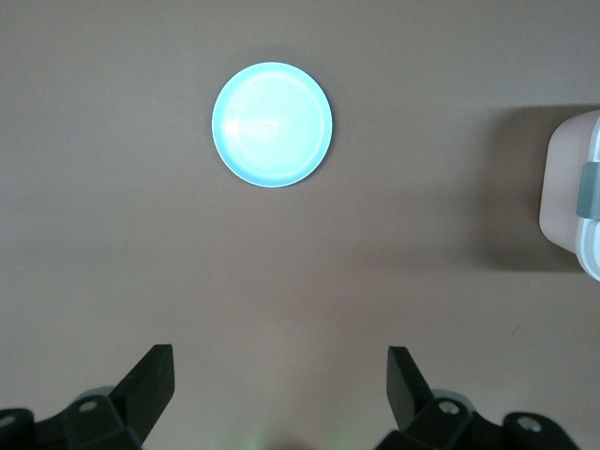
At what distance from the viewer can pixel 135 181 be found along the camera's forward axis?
0.604m

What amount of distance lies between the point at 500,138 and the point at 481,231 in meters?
0.146

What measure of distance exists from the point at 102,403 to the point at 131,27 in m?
0.612

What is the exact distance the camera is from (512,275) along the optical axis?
1.942ft

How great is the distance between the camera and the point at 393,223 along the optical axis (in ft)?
1.930

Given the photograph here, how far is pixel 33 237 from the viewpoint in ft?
2.088

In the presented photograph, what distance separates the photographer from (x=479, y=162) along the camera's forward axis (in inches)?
22.06

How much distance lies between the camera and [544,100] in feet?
1.760

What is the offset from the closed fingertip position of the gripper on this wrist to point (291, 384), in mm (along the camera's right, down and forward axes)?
(-11, 222, 495)

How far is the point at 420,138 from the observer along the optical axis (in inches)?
22.02

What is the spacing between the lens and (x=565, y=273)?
1.920 feet

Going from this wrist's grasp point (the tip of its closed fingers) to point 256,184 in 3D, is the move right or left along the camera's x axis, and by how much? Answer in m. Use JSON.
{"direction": "left", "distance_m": 0.063}

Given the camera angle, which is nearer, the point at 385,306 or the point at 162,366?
the point at 162,366

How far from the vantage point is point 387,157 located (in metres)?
0.568

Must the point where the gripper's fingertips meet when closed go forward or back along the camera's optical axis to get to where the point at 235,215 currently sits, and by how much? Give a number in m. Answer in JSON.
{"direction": "forward", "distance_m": 0.439}

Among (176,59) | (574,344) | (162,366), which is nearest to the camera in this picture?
(162,366)

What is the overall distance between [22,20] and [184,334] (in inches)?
22.40

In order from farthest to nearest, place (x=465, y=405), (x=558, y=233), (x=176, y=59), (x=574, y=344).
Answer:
(x=574, y=344) > (x=176, y=59) > (x=558, y=233) > (x=465, y=405)

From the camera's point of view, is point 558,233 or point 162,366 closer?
point 162,366

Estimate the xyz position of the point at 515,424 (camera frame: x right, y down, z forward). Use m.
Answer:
(0.057, 0.053, 0.097)

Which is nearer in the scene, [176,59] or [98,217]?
[176,59]

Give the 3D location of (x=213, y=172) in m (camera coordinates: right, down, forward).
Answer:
(-0.146, -0.091, 0.592)

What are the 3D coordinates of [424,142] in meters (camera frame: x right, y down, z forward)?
(0.187, -0.135, 0.560)

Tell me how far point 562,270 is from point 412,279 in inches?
9.47

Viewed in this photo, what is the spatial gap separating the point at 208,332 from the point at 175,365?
0.096m

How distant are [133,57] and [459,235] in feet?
1.934

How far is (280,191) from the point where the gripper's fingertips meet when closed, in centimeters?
44.4
